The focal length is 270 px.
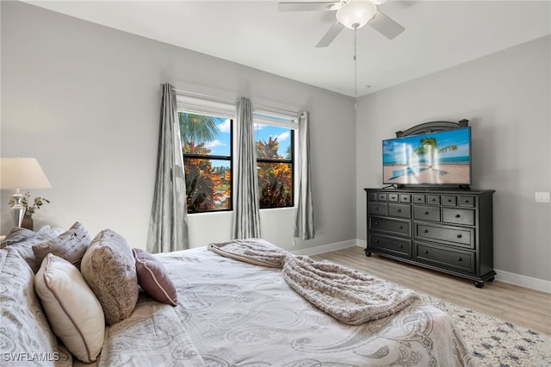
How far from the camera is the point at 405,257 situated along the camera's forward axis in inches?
151

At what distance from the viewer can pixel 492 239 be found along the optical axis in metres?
3.38

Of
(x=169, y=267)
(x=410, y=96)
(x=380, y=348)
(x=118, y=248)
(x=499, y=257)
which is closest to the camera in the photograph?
(x=380, y=348)

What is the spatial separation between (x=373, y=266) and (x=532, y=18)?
330cm

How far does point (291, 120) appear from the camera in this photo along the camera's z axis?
4.23m

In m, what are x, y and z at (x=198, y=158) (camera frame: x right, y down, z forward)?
(-1.01, -0.33, 3.50)

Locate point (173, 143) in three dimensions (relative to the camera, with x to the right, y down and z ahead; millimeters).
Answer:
(-1197, -470, 3121)

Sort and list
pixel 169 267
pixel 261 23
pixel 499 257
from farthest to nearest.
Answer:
pixel 499 257, pixel 261 23, pixel 169 267

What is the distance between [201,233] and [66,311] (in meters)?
2.52

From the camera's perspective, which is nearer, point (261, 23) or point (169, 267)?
point (169, 267)

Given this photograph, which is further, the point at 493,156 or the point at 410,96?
the point at 410,96

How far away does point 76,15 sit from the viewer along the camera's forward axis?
2.62 meters

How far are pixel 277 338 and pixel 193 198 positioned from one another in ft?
8.92

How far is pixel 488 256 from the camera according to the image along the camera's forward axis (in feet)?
10.7

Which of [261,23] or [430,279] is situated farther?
[430,279]

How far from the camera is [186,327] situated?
1121 mm

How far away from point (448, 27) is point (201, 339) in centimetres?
356

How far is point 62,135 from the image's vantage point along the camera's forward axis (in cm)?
259

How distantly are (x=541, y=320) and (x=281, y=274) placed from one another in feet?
8.12

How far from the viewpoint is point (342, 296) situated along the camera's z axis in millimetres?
1310

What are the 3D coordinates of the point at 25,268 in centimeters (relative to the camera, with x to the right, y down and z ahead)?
(-96, 32, 102)

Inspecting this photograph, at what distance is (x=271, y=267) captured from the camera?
187 centimetres

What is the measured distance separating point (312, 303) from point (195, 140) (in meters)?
2.77
